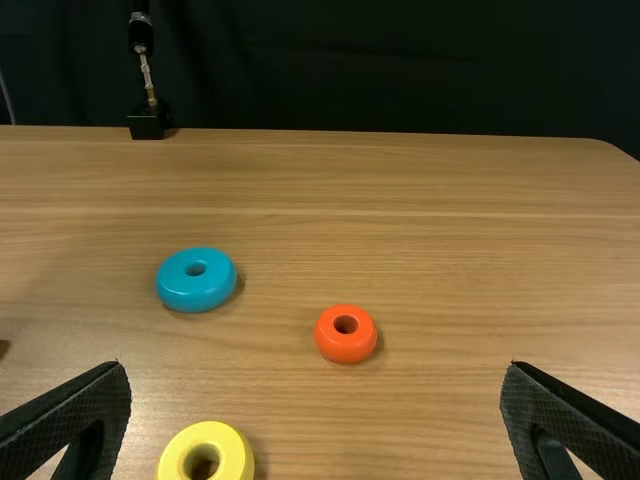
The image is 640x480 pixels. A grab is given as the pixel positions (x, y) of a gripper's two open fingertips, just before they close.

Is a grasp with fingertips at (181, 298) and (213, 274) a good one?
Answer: No

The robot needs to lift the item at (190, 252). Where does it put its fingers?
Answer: [[144, 297], [248, 274]]

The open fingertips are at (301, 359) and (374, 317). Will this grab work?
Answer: Yes

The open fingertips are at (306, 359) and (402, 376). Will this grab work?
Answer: No

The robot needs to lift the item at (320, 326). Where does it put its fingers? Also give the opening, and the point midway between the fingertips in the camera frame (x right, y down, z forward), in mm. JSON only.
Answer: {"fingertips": [[300, 335], [389, 347]], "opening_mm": 64, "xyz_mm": [22, 71, 275]}

